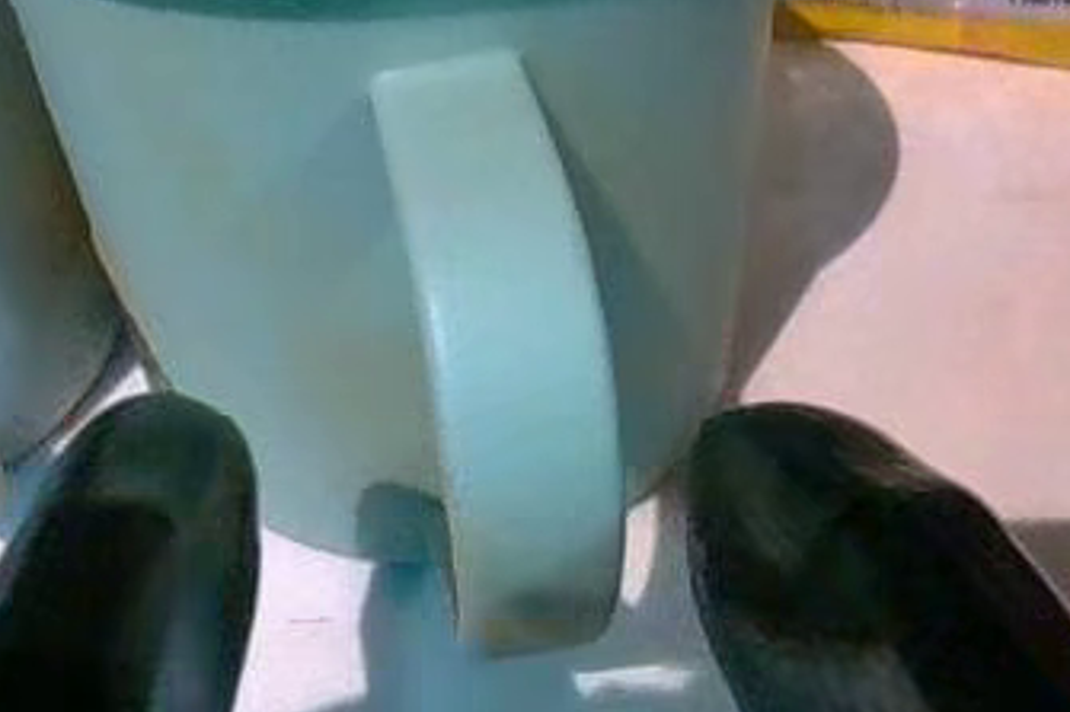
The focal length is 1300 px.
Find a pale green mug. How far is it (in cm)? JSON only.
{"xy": [372, 78], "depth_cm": 9.8}
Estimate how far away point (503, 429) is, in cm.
8.7
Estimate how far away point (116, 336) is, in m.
0.18
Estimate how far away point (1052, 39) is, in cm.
19.9
